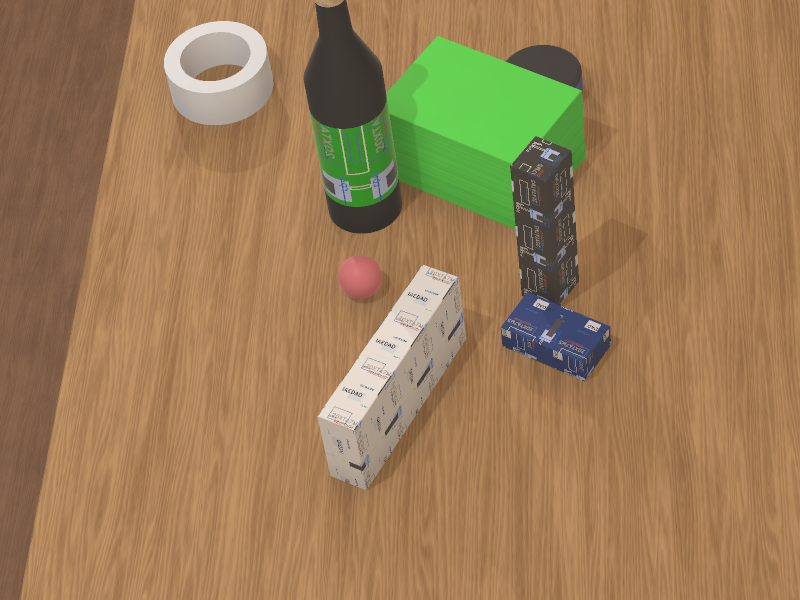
Camera-to-pixel (382, 178) range? [feet] 6.7 ft.
Give me the depth of the box at (392, 377). [feet] 6.1 ft.
If I drew a straight line from pixel (529, 65) to the box at (392, 377), how long would it be? [feet] 1.5 ft.
Distance of pixel (35, 531) from the lens? [feet] 6.3 ft.
Which one is less deep in the scene, pixel (529, 65) or pixel (97, 153)? Pixel (529, 65).
